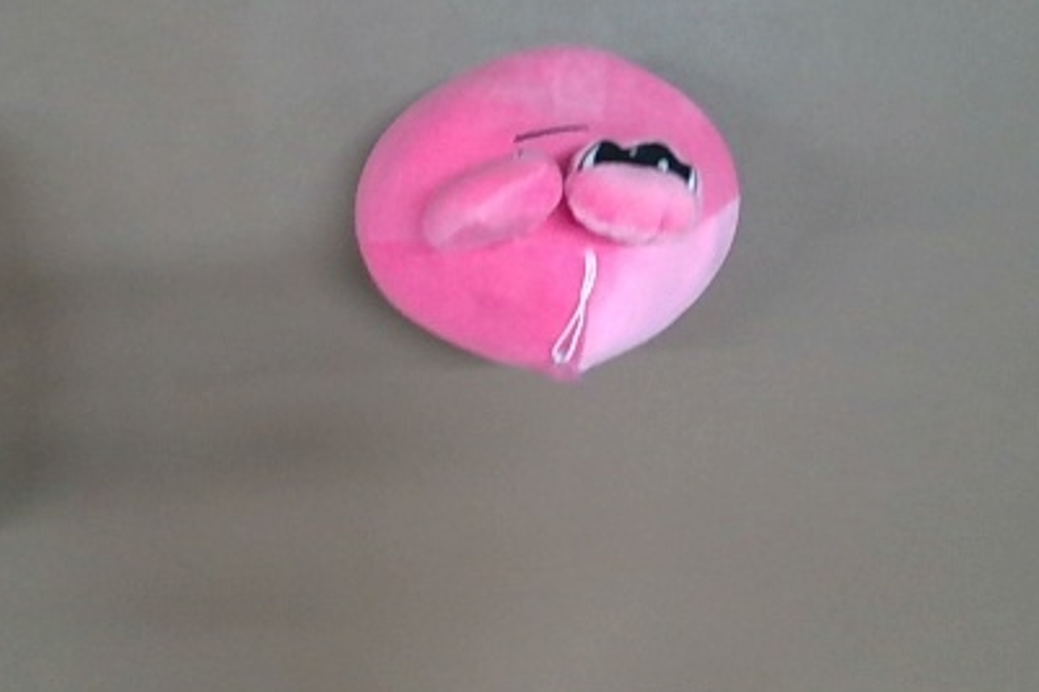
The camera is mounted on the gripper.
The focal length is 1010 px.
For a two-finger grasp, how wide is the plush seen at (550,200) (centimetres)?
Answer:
17.3 cm
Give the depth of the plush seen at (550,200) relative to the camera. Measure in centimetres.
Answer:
41.7 cm
